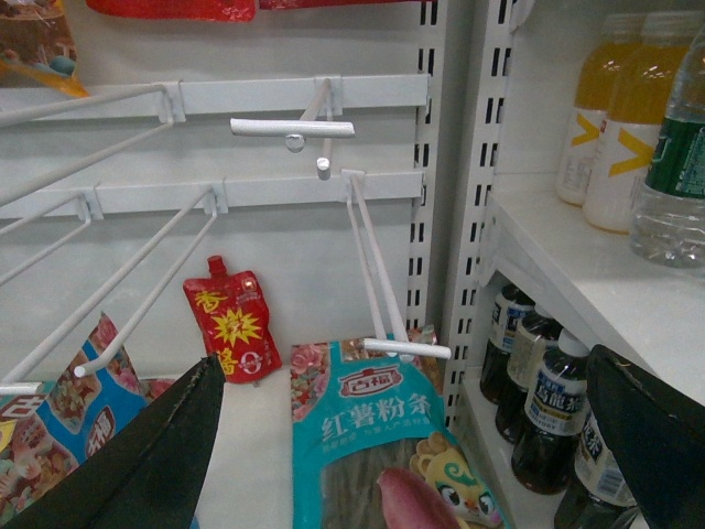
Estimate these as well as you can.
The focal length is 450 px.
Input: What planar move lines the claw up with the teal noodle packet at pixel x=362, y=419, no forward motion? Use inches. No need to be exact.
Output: 0 inches to the left / 12 inches down
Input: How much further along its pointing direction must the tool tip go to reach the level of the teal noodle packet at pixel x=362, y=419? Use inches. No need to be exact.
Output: 10 inches
